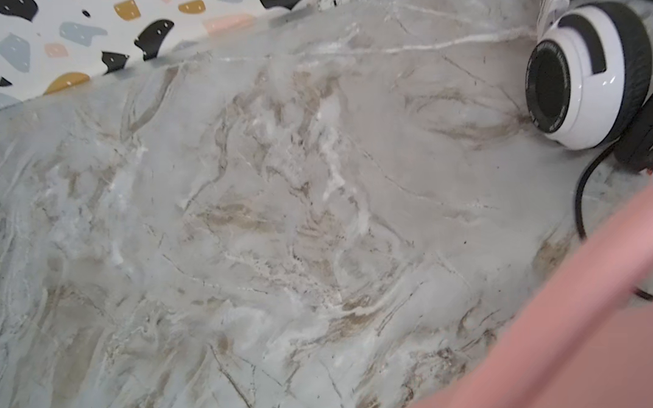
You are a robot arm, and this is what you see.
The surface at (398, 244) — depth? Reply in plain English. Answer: About 33.7 centimeters from the camera.
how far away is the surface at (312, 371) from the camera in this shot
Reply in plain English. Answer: 30.6 centimeters from the camera.
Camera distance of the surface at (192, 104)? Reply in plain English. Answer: Approximately 43.7 centimeters.
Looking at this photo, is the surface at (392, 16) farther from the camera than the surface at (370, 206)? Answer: yes
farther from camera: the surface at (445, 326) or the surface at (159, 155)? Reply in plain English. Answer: The surface at (159, 155) is more distant.
